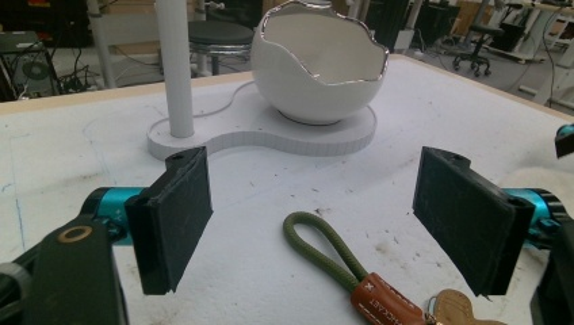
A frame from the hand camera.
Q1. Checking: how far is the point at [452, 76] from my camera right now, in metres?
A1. Close to 0.596 metres.

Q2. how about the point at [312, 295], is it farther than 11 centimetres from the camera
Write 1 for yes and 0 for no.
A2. 1

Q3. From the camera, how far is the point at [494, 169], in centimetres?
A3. Its depth is about 31.1 centimetres.

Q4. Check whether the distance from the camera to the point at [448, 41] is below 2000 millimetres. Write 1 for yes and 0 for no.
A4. 0

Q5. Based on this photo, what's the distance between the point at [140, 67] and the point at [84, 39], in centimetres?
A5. Straight line: 54.0 centimetres.

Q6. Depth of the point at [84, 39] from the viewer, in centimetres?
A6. Depth: 219.6 centimetres.

